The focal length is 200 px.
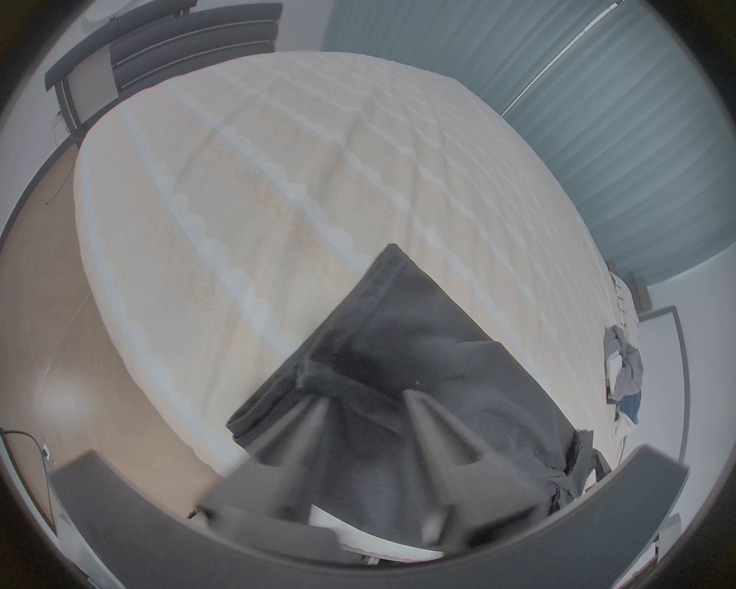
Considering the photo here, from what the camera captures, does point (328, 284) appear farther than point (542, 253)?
No

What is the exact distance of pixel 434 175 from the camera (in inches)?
8.50

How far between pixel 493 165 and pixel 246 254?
0.461m

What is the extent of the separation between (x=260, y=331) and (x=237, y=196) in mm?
103

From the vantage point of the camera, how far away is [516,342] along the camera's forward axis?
18.6 centimetres

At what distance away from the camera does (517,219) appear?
274 mm

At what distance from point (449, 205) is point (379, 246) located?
0.118 m

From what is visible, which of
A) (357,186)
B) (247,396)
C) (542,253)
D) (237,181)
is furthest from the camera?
(542,253)

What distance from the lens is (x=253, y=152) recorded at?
14.0 cm

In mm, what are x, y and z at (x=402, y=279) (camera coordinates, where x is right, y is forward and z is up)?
(27, 153, 12)

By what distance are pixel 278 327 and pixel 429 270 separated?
0.127 meters

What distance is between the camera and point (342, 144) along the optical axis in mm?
176

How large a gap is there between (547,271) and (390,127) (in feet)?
1.108

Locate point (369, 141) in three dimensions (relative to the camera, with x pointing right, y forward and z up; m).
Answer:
(0.002, 0.194, 0.176)

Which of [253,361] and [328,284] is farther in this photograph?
[328,284]

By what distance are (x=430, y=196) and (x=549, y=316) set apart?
248mm

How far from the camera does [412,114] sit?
0.866 feet

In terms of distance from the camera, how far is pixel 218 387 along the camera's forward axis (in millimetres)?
90

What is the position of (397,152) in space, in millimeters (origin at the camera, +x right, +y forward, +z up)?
(36, 205, 171)

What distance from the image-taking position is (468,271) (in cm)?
18.6

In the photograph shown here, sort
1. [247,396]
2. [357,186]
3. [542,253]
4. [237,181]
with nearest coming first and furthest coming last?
[247,396] < [237,181] < [357,186] < [542,253]

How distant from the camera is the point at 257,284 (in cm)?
11.4
